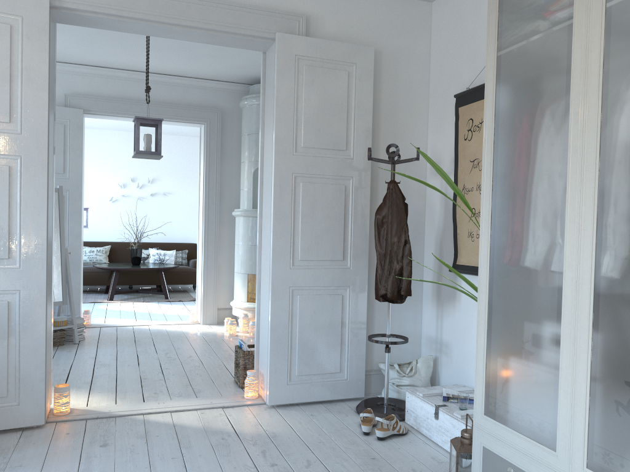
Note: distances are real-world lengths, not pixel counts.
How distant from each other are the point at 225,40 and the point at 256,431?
238 cm

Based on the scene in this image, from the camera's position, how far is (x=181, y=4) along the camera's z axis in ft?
10.5

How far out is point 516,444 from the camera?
1.88 metres

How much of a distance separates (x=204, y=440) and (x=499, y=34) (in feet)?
14.3

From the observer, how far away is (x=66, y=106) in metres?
5.75

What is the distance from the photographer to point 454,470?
7.59 ft

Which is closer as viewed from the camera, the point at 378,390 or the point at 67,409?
the point at 67,409

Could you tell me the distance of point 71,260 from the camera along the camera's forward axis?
5777 mm

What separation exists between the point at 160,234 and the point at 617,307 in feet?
26.3

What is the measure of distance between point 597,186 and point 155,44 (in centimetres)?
449

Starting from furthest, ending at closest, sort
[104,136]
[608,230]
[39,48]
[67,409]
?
1. [104,136]
2. [608,230]
3. [67,409]
4. [39,48]

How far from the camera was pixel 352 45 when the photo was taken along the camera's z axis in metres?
3.54

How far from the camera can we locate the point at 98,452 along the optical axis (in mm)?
2717

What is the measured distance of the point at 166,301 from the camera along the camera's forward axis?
8.21 m

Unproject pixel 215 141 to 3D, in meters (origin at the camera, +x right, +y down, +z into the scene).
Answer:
(-1.15, -1.21, 6.29)

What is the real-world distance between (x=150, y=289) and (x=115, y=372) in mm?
4907

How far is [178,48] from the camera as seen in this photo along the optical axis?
5157 millimetres

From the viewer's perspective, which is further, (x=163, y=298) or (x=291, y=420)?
(x=163, y=298)

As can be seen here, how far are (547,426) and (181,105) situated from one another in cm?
483

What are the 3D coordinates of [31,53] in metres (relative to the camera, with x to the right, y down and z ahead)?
(-1.51, -1.03, 2.91)

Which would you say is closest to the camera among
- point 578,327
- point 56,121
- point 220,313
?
point 578,327

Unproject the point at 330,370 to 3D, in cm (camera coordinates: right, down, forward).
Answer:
(10, 82, 356)

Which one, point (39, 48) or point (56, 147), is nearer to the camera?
point (39, 48)
